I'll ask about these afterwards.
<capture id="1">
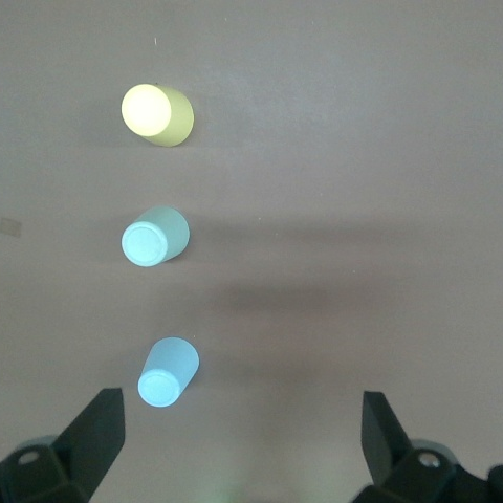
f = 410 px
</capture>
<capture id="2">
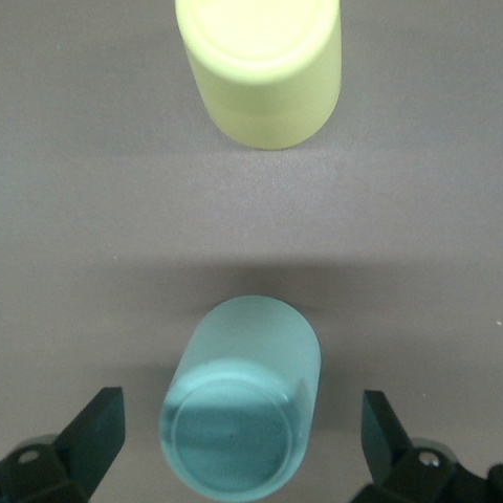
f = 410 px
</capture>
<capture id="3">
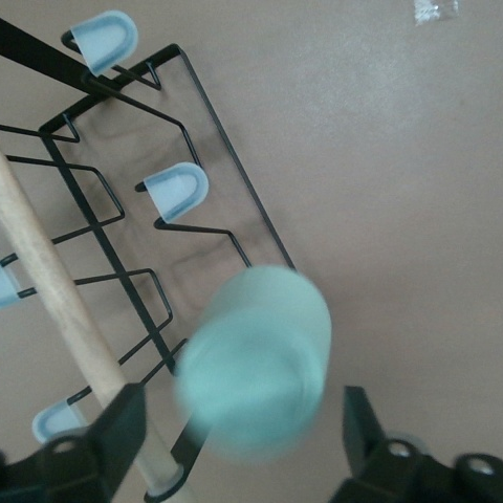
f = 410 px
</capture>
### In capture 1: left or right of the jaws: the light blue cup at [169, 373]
left

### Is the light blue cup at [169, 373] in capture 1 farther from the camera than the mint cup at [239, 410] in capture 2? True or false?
true

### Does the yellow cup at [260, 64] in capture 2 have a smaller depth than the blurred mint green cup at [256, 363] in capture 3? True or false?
true

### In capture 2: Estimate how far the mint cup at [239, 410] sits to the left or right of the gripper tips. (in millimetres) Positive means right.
-2

